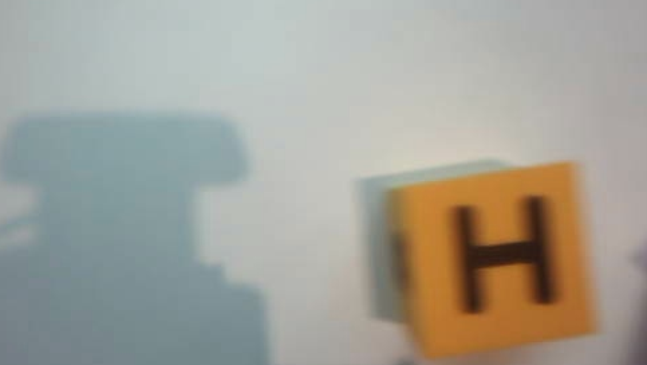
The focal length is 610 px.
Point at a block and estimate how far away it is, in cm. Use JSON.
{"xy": [489, 243], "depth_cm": 17.3}
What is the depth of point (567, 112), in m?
0.223
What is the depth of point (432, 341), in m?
0.172
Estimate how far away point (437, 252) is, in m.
0.173
